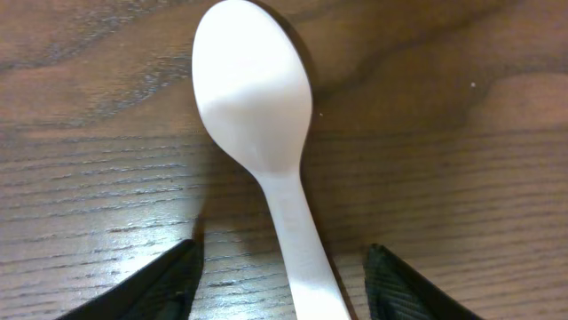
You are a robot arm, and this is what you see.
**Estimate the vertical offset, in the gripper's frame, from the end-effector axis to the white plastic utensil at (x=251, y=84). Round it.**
up: 6 centimeters

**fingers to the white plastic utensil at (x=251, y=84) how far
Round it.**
6 centimeters

